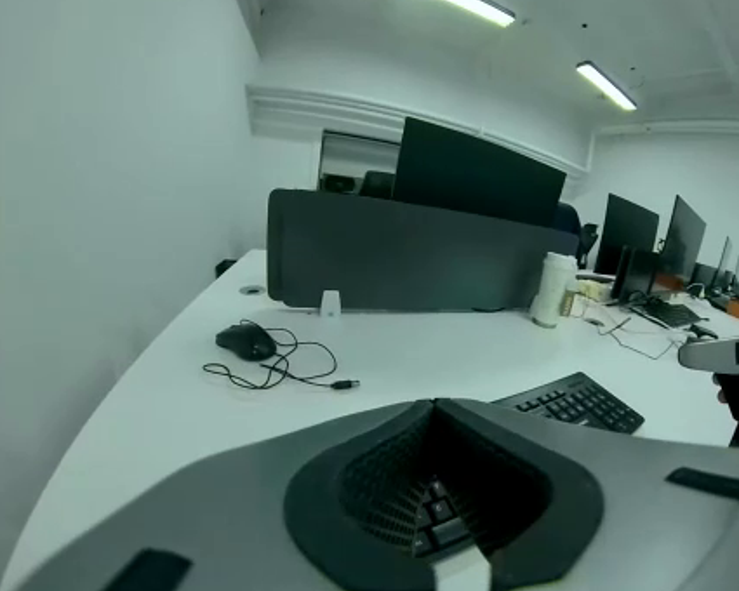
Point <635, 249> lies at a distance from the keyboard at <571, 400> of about 94 centimetres.
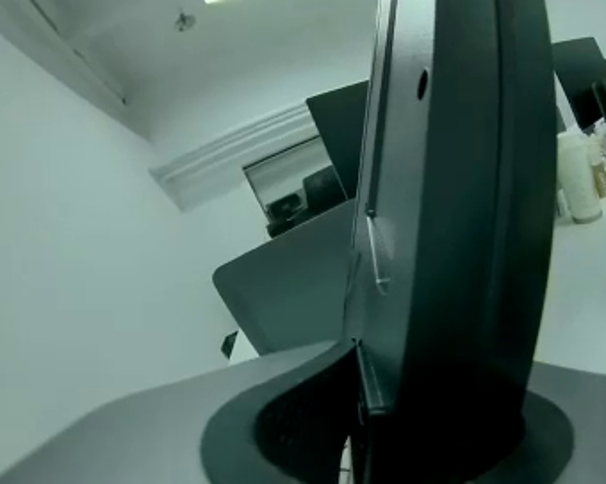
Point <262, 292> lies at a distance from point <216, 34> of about 344 centimetres.
